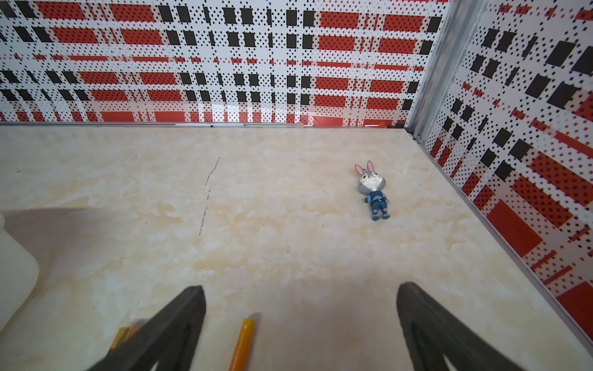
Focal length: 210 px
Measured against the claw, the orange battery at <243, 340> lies left.
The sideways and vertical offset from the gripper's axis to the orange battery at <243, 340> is 0.043 m left and 0.085 m down.
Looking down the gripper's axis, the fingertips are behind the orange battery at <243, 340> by 0.030 m.
